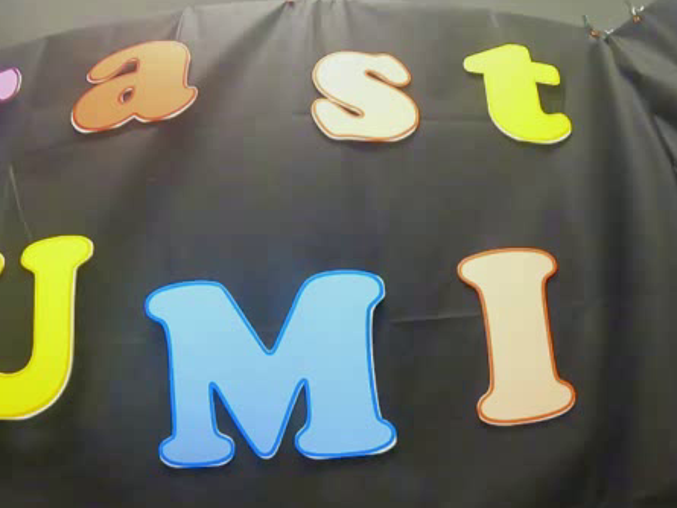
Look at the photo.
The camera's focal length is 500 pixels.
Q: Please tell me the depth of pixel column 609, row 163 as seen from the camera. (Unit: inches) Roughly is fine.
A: About 32 in from the camera.
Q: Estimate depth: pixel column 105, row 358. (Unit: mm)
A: That's 630 mm.
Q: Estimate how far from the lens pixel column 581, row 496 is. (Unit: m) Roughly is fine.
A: About 0.63 m from the camera.
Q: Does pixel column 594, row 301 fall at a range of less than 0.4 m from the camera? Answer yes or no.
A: No
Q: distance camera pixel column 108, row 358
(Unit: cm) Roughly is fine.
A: I'd estimate 63 cm.
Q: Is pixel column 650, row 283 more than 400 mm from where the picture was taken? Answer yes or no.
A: Yes
